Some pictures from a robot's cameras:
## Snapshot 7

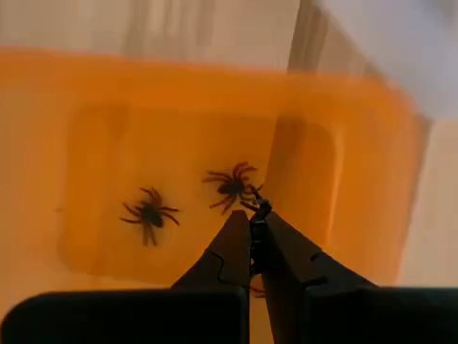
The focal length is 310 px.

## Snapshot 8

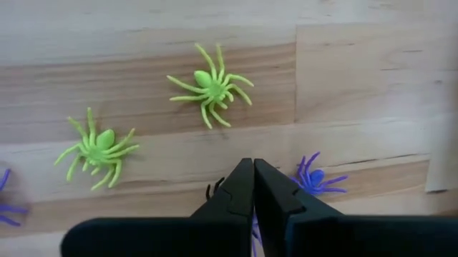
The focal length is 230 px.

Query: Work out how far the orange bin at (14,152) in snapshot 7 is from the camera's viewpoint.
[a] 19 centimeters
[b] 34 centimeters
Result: a
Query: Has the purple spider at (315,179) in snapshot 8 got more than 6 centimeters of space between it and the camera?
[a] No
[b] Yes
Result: b
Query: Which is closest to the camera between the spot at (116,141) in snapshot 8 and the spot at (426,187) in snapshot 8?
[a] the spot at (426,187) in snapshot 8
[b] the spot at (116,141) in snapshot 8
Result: b
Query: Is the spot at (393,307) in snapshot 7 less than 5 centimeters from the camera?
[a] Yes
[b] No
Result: a
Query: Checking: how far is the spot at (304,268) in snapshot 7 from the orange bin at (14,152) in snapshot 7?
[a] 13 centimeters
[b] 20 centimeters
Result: b
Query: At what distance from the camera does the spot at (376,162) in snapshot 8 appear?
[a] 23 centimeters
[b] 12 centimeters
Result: b
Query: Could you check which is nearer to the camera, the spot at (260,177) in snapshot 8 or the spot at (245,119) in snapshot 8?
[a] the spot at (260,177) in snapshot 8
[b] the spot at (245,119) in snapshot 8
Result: a
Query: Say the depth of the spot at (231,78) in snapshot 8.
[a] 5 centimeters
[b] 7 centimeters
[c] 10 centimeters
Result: c
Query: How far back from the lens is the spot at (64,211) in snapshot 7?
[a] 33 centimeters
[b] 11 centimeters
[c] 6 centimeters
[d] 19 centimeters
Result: d
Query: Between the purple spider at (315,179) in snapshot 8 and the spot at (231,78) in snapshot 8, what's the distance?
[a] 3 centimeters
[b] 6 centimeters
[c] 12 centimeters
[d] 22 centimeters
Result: b
